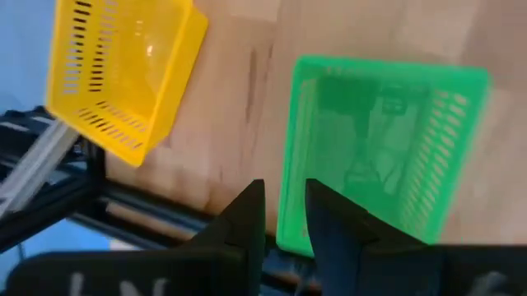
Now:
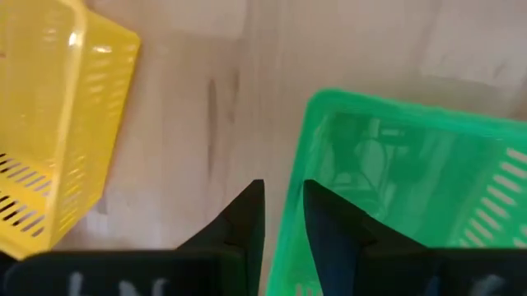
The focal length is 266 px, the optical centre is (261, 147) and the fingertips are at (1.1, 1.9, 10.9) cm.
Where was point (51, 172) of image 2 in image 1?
[147, 118]
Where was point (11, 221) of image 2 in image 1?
[119, 139]
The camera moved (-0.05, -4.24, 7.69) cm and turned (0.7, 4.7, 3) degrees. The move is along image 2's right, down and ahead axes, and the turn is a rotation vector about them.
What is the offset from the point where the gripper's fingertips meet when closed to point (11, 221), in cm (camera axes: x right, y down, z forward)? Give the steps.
Same point in image 1: (119, 139)
Lens distortion: small
Corrected for the turn = (119, 139) rotated by (-0.7, -4.7, -3) degrees = (89, 150)
Parallax in x = 89 - 11 = 78 px
Pixels from centre = 89 - 261 = -172 px
Depth = (focal length * move right - pixels from centre * move ahead) / parallax = (266 * (-0.05) - (-172) * 7.69) / 78 = (-13.3 - (-1322.68)) / 78 = 1309.38 / 78 = 16.8 cm
Right of the camera: about -16.1 cm
Down from the camera: about 4.8 cm
Offset = (right, down, depth) - fingertips = (-16.1, 4.8, 16.8) - (1.1, 1.9, 10.9) = (-17.2, 2.9, 5.9) cm
Would the fingertips close on that exact spot? no
